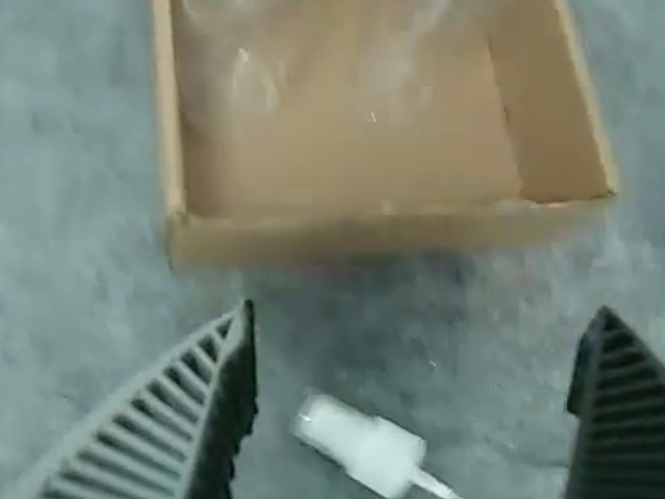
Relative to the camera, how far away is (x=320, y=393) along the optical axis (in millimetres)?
259

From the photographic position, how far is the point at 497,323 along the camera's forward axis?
282mm

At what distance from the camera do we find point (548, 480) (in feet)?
0.872

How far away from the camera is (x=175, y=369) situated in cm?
11.4

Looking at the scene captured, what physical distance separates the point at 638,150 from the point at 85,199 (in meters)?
0.238

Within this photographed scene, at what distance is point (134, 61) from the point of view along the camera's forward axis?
0.302m

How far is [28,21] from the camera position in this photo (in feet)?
0.976

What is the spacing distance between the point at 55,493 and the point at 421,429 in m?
0.188

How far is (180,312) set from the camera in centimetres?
26.5

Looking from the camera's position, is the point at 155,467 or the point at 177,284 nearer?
the point at 155,467

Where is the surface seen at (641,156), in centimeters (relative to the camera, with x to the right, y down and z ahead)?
(13.9, -4.2, 32.7)

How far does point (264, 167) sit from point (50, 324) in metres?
0.104

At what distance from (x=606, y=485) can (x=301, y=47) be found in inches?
10.54

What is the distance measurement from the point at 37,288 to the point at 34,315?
10 mm

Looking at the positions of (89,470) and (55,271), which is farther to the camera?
(55,271)

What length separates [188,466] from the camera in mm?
95

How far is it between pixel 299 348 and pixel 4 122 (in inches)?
5.62

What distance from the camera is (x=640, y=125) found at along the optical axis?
1.092ft

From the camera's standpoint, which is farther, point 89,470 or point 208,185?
point 208,185

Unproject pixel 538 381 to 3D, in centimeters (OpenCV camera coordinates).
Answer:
(7.9, 5.0, 27.9)

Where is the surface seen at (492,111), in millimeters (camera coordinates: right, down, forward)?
(73, -63, 334)
